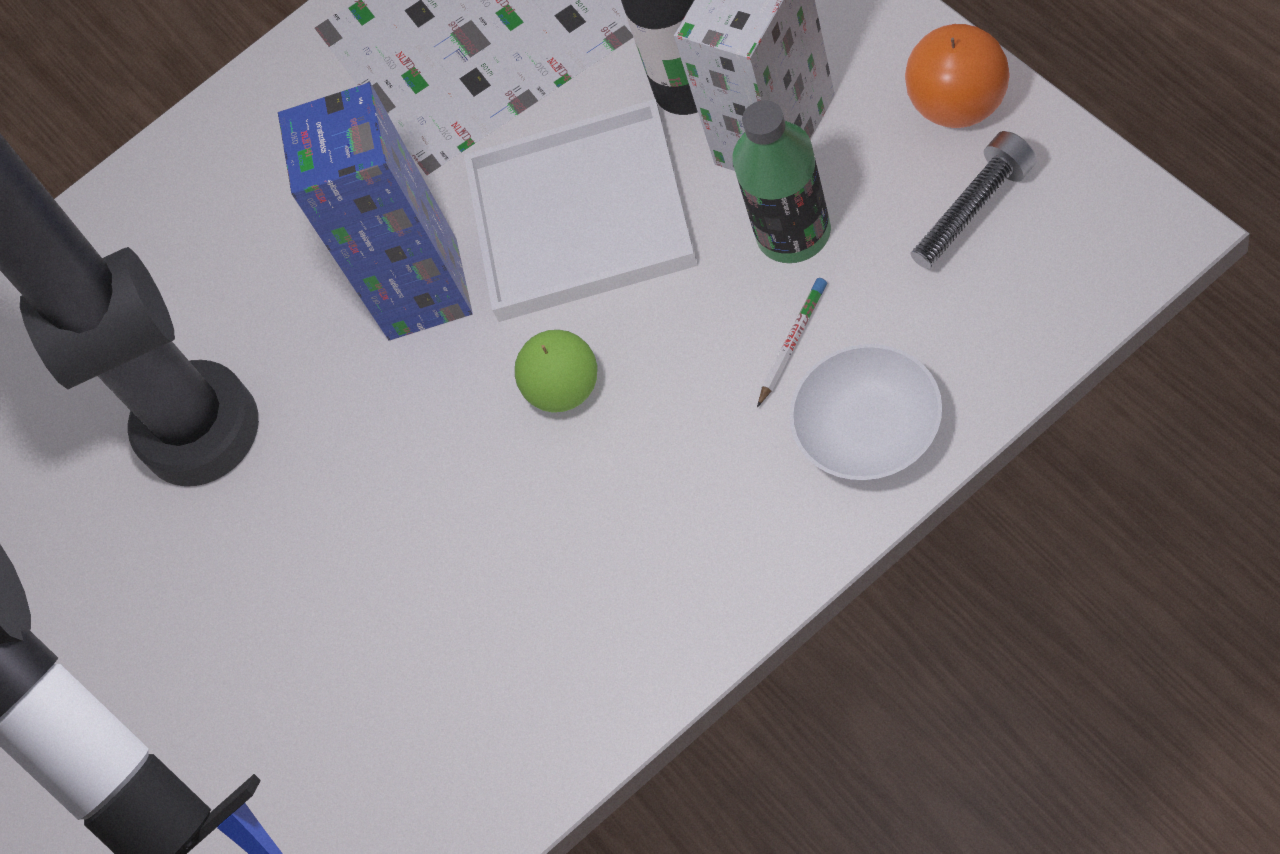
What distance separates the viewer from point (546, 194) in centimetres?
163.8

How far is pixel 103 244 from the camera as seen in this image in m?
1.718

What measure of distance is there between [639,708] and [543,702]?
0.236ft

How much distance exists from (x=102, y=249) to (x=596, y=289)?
1.488ft

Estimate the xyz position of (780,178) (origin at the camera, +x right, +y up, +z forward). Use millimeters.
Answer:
(104, 184, 1463)

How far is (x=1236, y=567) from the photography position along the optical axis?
2.123m

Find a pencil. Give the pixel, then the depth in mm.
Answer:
(792, 339), 1521 mm

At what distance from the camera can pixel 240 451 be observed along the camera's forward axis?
5.171ft

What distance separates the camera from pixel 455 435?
1.556 meters

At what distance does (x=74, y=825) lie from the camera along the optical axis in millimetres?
1474

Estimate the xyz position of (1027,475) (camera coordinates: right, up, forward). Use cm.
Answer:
(43.5, -5.4, 222.2)

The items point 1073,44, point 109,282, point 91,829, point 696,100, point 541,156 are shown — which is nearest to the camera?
point 91,829

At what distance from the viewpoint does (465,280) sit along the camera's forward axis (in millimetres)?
1619

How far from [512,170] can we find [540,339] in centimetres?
20.9

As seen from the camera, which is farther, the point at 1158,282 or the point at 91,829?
the point at 1158,282

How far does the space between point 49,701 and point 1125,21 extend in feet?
5.818

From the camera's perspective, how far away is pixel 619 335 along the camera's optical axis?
156.5 centimetres

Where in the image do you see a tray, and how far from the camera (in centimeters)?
(578, 211), 162.4 centimeters

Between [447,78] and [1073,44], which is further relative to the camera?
[1073,44]
